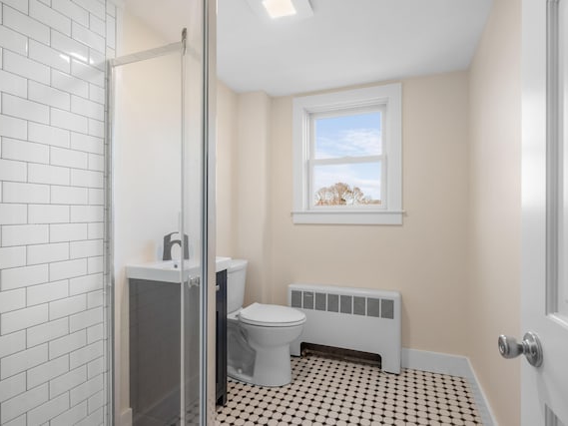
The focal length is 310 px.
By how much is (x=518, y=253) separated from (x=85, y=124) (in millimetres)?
1584

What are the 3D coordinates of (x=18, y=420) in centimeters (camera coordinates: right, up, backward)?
(-68, -53, -81)

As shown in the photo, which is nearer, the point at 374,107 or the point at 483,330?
the point at 483,330

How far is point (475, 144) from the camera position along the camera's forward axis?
1.98m

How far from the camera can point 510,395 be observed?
1301 mm

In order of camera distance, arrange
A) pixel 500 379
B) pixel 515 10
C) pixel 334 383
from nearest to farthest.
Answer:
1. pixel 515 10
2. pixel 500 379
3. pixel 334 383

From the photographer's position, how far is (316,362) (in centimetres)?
243

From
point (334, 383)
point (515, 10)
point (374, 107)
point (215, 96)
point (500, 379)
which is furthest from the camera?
point (374, 107)

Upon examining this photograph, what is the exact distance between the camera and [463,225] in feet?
7.35

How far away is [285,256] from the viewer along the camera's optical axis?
275 centimetres

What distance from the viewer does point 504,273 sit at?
138 cm

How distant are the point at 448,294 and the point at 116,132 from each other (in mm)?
2335

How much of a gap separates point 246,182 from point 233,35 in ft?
3.85

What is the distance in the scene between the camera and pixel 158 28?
100 cm

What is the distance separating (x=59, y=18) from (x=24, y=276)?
2.29 ft

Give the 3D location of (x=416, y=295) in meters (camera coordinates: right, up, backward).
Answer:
(1.02, -0.63, -2.36)

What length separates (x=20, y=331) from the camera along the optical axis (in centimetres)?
79

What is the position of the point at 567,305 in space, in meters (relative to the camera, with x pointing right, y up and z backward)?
(0.49, -0.16, -0.53)

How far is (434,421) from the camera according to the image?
1695 millimetres

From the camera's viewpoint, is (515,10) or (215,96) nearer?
(215,96)

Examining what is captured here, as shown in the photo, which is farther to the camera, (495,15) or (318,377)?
(318,377)

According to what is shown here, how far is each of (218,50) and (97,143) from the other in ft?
4.58

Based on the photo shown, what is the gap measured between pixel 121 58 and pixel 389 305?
85.7 inches
